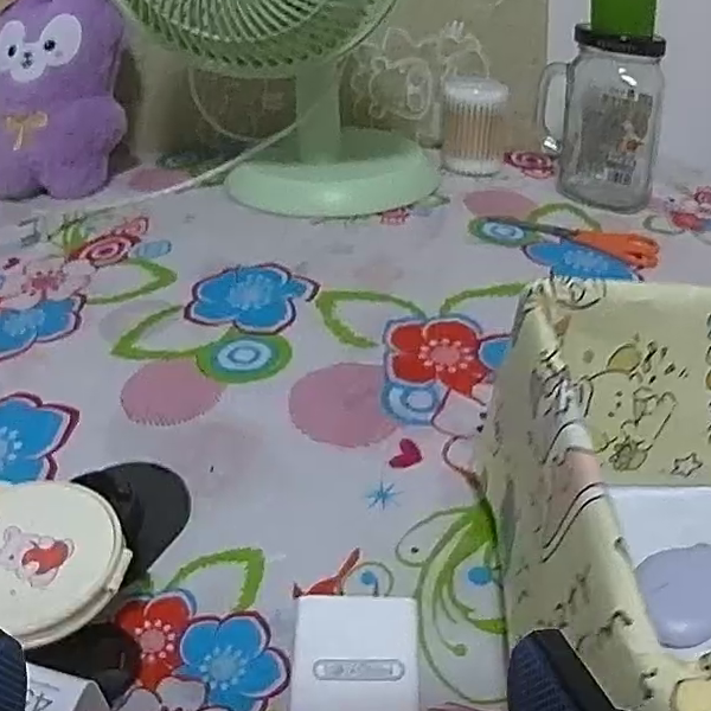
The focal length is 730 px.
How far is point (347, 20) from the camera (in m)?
0.401
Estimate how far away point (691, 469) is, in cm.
25.6
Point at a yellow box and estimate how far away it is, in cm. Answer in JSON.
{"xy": [622, 379], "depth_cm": 23.5}
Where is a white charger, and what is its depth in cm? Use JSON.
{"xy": [352, 696], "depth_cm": 20.0}
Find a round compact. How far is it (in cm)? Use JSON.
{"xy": [30, 562], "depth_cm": 24.1}
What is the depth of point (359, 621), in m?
0.220
